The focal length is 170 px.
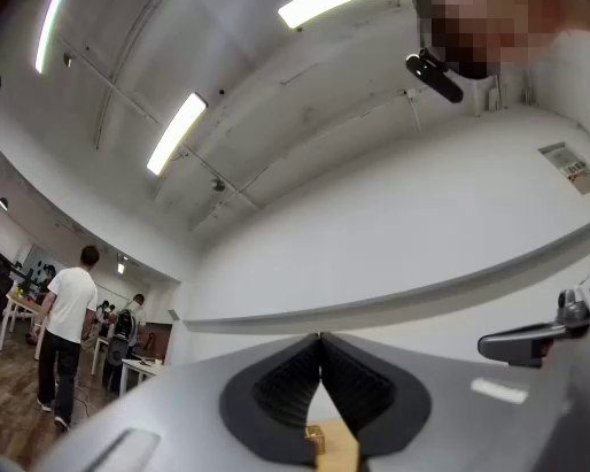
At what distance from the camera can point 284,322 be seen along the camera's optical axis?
139.8 centimetres

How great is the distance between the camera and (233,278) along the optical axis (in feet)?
6.53

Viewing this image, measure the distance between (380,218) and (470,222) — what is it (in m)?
0.61

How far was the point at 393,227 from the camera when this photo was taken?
3.548 feet

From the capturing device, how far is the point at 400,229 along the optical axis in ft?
3.42

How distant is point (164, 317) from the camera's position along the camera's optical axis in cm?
331.3

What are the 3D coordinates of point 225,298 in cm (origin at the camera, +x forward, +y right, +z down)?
(188.3, -82.2, 70.9)

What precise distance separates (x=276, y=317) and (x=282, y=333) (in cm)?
15.2

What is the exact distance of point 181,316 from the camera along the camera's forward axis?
243.3cm

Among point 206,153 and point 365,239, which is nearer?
point 365,239

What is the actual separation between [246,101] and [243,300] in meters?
2.11

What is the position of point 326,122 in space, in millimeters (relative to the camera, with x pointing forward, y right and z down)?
(1733, 324, -1272)

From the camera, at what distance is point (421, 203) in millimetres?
1030

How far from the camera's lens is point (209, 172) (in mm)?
2359

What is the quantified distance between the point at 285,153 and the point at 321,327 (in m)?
1.79

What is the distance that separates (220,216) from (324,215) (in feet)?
6.28

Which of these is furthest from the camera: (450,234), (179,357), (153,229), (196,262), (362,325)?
(196,262)

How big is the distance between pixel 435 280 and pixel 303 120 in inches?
77.67

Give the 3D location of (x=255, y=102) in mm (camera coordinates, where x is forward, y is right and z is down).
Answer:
(1668, -459, -1470)

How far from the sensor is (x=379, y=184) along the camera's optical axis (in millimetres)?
1387

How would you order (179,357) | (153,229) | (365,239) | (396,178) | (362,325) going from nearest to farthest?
(362,325), (365,239), (396,178), (179,357), (153,229)

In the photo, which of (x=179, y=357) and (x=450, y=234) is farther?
(x=179, y=357)

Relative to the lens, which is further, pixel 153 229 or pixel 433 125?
pixel 153 229
